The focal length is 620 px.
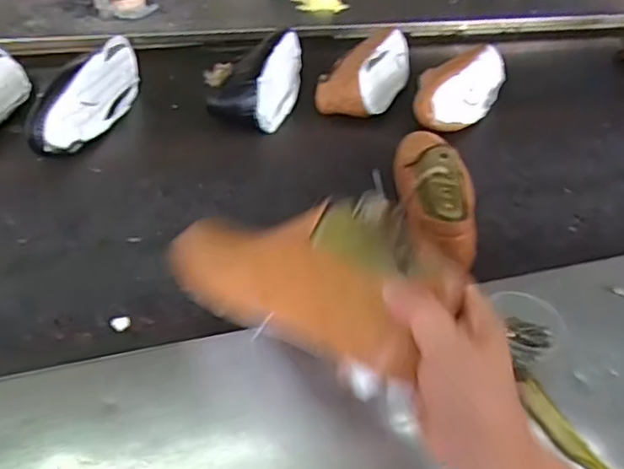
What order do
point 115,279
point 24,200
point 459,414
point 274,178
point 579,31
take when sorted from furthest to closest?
point 579,31, point 274,178, point 24,200, point 115,279, point 459,414

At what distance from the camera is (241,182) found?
29.94 inches

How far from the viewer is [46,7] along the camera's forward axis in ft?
3.592

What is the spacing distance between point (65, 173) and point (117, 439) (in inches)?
16.53

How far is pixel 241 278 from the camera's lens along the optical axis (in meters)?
0.446

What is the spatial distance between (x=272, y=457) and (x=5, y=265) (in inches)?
13.79

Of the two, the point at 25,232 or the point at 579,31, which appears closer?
the point at 25,232

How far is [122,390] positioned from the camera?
18.19 inches

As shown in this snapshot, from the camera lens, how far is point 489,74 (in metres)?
0.956

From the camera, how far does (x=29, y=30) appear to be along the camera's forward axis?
100.2 cm

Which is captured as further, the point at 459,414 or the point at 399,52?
the point at 399,52

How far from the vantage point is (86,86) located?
0.798 meters

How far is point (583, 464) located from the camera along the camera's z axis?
445 millimetres

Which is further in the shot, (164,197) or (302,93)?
(302,93)

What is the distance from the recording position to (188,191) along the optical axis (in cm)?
73.6

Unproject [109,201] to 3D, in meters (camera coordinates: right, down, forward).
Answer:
(-0.234, -0.038, 0.709)

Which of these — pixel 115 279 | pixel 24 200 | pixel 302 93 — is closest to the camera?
pixel 115 279

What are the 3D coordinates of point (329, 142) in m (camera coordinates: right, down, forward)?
(0.024, -0.129, 0.868)

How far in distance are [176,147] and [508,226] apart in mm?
437

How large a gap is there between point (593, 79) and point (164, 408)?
1084mm

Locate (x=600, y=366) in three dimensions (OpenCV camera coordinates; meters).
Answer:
(0.248, 0.113, 0.529)

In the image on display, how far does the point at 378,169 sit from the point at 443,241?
8.85 inches

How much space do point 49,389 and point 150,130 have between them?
0.480 m
